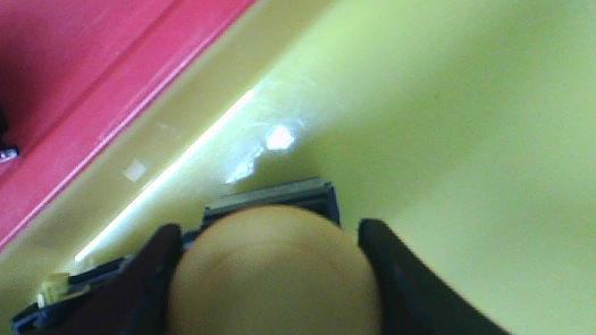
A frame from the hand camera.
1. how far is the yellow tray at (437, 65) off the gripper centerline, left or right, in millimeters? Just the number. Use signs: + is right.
49
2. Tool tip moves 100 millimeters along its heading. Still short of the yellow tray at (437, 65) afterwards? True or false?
false
